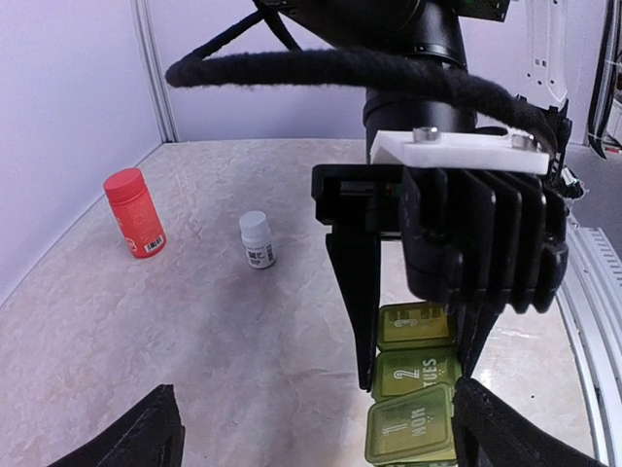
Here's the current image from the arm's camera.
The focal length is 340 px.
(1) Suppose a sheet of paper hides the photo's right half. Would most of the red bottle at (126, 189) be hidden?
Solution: No
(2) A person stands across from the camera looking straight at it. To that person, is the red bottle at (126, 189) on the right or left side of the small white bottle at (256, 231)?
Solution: Right
